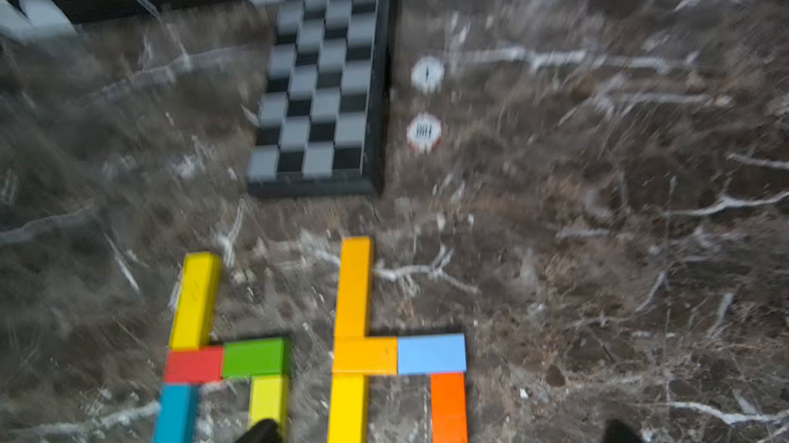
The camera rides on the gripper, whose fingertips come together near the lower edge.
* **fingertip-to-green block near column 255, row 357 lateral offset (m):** 0.17 to the left
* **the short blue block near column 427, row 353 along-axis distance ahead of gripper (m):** 0.16
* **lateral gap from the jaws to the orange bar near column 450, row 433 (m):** 0.01 to the right
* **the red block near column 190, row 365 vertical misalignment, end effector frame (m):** 0.16 down
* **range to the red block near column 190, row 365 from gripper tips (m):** 0.33
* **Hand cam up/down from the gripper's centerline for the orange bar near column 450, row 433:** down
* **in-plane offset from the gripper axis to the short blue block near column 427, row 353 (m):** 0.01 to the left / 0.13 down
